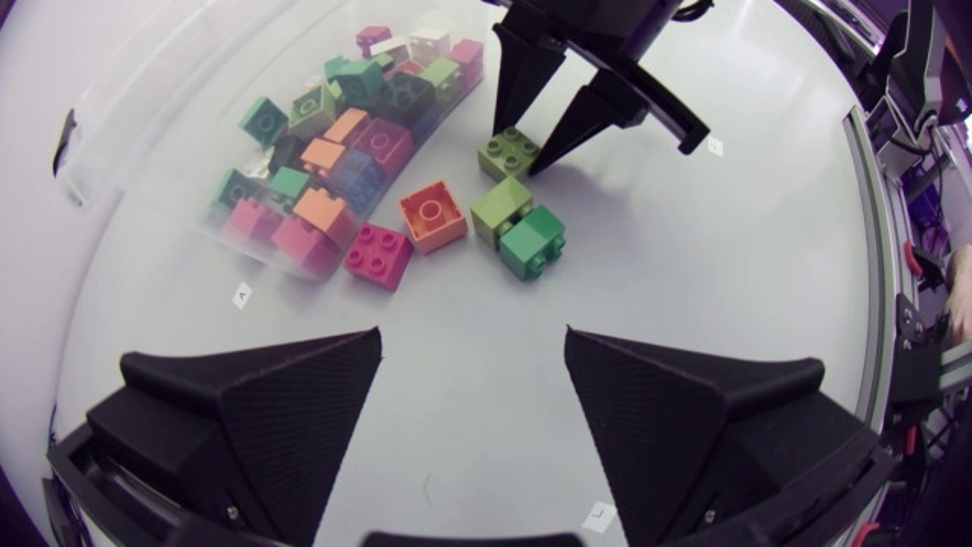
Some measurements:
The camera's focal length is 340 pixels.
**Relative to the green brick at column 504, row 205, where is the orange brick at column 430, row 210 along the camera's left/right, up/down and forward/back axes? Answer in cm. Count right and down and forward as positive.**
-4.3, 0.0, 2.1

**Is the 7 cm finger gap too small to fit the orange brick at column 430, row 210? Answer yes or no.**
no

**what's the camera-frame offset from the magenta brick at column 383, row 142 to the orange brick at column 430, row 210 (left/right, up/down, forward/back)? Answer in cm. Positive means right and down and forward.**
3.0, 4.3, 0.7

